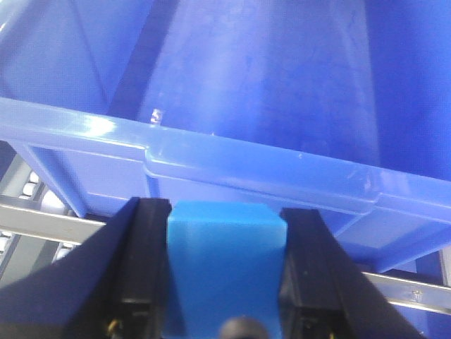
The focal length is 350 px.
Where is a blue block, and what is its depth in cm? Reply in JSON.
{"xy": [226, 246], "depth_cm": 9.7}
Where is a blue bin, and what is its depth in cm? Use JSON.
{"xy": [311, 102], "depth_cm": 42.0}
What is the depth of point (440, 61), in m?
0.315
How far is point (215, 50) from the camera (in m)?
0.452
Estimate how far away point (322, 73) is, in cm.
44.8
